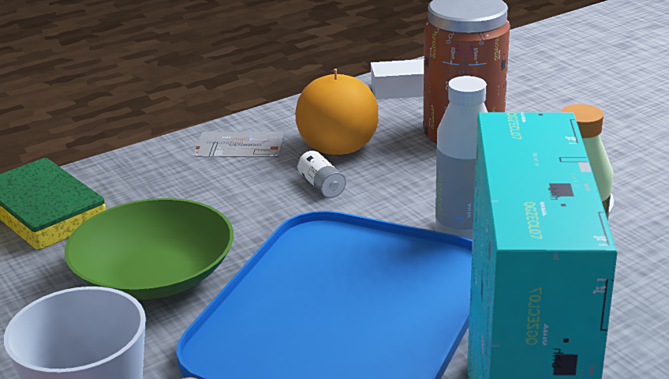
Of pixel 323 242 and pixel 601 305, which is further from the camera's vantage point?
pixel 323 242

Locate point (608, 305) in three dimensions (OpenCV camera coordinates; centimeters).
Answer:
(14.1, 6.0, 54.1)

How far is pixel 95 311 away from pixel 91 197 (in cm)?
23.7

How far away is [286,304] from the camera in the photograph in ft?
2.719

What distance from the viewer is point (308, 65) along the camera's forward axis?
331.1 cm

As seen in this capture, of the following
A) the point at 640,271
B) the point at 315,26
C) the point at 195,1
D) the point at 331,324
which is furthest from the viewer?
the point at 195,1

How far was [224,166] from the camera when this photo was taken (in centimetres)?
103.5

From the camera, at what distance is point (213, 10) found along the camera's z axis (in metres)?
3.761

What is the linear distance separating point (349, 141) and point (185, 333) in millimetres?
301

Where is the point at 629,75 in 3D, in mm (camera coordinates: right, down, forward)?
(333, -129, 1193)

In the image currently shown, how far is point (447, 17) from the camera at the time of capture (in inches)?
38.81

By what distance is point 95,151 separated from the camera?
2.844 meters

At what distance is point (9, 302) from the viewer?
0.847m

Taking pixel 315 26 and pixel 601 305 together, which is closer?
pixel 601 305

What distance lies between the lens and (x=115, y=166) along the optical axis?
40.97 inches

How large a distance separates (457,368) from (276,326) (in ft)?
0.467

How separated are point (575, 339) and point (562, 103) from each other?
24.37 inches

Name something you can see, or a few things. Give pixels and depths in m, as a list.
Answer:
- sponge (45, 203): 0.933 m
- card (239, 144): 1.072 m
